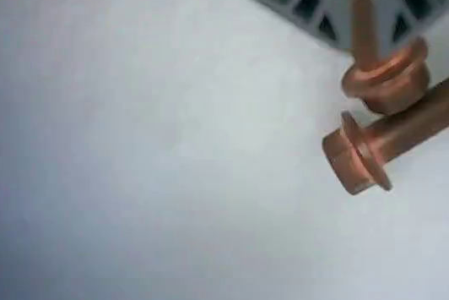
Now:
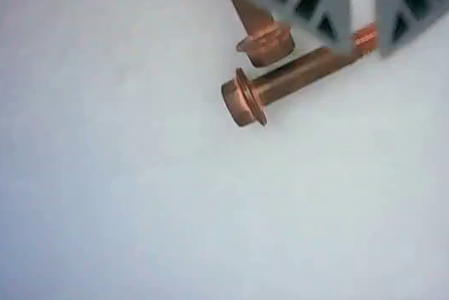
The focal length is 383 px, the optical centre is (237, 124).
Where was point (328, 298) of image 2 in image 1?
out of view
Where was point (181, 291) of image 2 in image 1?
out of view
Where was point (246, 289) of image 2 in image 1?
out of view
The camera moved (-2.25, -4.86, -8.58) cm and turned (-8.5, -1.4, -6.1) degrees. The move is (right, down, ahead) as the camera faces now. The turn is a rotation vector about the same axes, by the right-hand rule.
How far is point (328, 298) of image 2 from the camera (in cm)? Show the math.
In image 1: out of view, so can't triangulate
Depth by eye ≈ 24.4 cm
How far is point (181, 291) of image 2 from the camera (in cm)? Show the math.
In image 1: out of view, so can't triangulate
Depth by eye ≈ 24.8 cm
